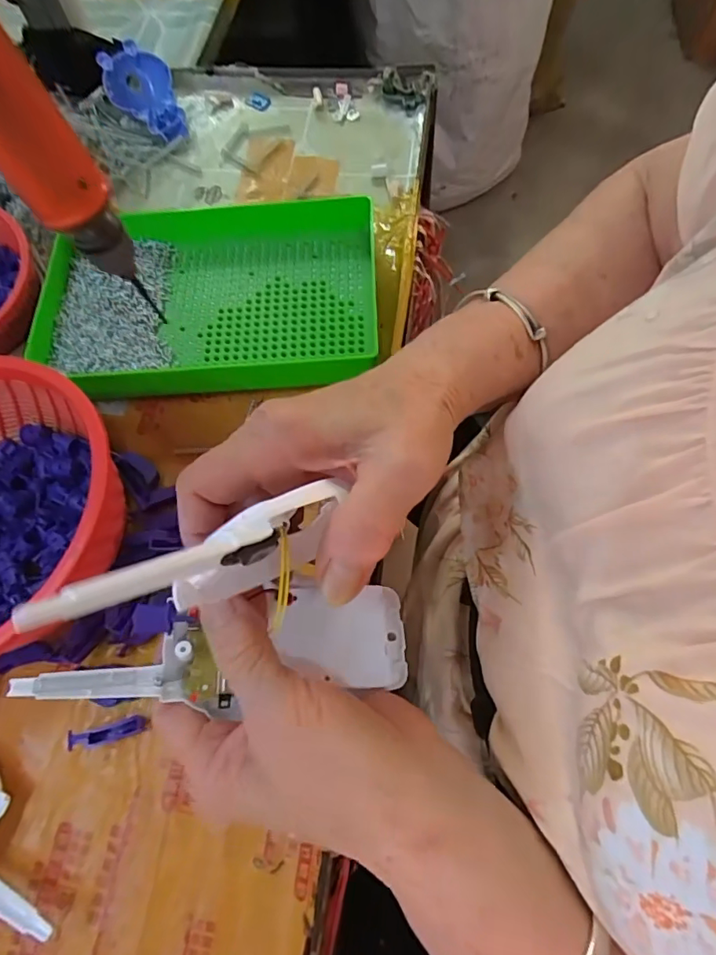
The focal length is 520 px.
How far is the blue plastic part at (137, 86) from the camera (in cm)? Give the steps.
Opposite edges: (132, 42), (166, 142)
Physical span ≈ 9.7 cm
Apparent span = √((166 - 132)² + (142 - 42)²) = 106 px
Depth = focal length · physical span / apparent span = 520 · 9.7 / 106 = 47.6 cm
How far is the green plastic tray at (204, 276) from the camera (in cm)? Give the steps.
Opposite edges: (35, 311), (375, 293)
Physical span ≈ 24.8 cm
Apparent span = √((375 - 35)² + (311 - 293)²) = 340 px
Depth = focal length · physical span / apparent span = 520 · 24.8 / 340 = 37.9 cm
